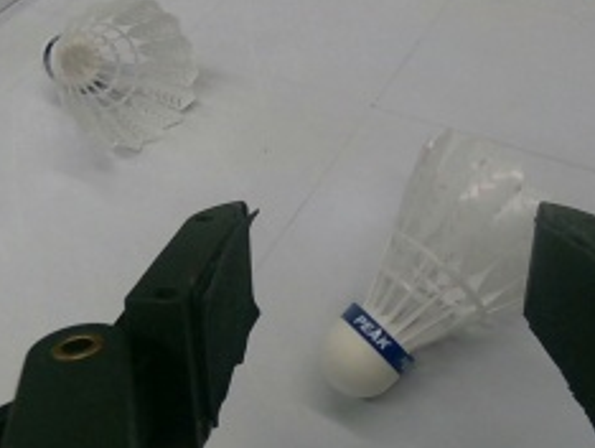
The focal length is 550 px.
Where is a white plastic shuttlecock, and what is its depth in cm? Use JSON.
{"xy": [120, 70], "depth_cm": 26.3}
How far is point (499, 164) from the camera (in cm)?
15.3
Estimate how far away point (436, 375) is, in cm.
17.7
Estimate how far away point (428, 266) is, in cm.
15.6
